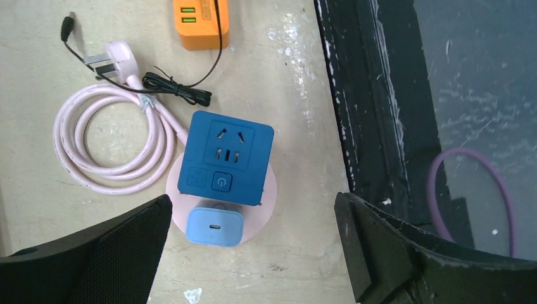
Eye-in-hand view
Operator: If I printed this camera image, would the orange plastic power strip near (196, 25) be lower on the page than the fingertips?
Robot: No.
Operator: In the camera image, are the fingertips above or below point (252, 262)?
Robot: In the camera image, the fingertips are above point (252, 262).
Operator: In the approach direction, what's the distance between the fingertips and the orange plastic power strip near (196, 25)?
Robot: 6.7 inches or so.
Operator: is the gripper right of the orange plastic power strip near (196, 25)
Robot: yes
